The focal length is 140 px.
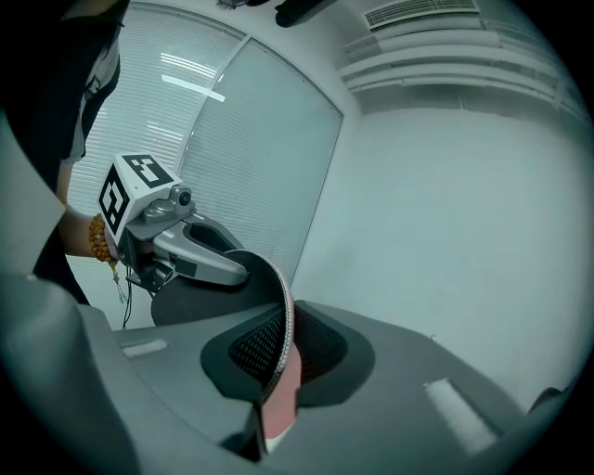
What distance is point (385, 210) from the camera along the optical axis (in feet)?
3.458

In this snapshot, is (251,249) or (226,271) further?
(251,249)

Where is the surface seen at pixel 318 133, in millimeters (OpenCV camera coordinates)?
(198, -874, 1048)

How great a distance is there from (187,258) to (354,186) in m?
1.375

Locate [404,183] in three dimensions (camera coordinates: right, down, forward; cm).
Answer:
(92.0, -43.7, 98.2)

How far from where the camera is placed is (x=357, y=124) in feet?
4.127

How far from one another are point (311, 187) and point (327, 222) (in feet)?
1.171

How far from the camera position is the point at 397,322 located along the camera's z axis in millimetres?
873

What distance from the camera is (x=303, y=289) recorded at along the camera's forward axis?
4.463 feet

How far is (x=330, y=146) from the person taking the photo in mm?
1171

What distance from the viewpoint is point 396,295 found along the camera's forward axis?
92.3 centimetres

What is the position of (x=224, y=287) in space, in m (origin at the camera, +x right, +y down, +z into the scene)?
(-0.080, 0.059, 0.142)

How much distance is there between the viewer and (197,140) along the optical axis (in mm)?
590

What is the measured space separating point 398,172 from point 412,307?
1.131 metres

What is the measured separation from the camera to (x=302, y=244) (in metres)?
1.340

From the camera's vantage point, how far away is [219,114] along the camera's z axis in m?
0.600

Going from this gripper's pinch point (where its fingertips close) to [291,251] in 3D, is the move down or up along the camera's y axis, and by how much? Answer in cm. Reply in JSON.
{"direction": "down", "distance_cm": 10.7}

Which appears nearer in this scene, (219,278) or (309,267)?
(219,278)

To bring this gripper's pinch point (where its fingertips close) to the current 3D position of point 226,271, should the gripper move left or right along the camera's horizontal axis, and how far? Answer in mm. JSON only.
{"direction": "left", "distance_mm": 62}

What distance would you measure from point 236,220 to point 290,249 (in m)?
0.566

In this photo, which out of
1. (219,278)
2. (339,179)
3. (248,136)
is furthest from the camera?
(339,179)

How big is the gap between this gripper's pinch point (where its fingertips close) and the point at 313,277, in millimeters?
1287

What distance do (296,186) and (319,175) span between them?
27.9 centimetres

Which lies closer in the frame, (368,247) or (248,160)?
(248,160)

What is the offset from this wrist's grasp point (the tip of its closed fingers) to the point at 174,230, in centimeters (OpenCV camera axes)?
(-12.8, -5.8, 2.1)

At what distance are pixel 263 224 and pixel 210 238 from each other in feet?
2.828

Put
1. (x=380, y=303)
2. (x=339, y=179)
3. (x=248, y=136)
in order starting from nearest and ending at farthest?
(x=248, y=136) < (x=380, y=303) < (x=339, y=179)
